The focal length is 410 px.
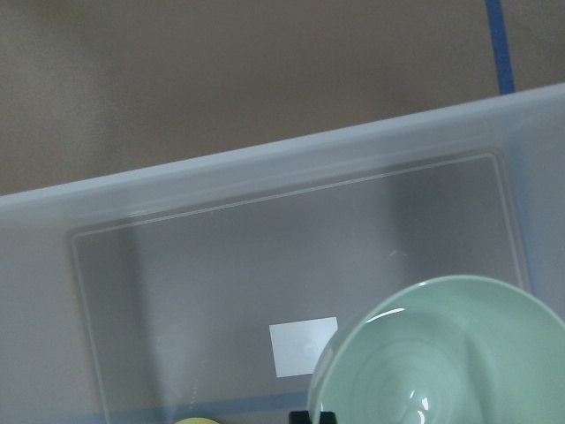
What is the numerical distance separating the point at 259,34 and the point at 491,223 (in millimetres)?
200

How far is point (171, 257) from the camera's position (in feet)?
0.925

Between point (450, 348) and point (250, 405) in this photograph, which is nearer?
point (450, 348)

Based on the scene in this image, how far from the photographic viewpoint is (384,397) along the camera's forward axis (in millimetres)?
219

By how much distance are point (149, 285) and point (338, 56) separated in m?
0.202

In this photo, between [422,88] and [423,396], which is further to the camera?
[422,88]

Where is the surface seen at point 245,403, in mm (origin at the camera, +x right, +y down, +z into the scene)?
(-25, 127, 277)

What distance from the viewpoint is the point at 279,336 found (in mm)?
276

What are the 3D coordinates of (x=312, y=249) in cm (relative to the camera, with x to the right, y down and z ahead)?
(2.0, 2.3, 27.5)

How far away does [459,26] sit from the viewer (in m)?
0.272

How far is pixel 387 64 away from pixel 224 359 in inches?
8.93

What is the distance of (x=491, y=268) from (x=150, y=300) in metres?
0.229

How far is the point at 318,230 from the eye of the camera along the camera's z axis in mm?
275

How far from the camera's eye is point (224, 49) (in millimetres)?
282

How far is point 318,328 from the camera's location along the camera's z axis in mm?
273

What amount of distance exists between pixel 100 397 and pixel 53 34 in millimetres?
257

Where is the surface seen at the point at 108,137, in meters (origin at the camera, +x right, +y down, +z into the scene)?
(-0.122, -0.054, 0.286)

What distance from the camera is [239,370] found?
278 mm

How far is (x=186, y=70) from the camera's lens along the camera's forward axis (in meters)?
0.283

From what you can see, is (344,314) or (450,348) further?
(344,314)

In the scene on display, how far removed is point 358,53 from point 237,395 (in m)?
0.244
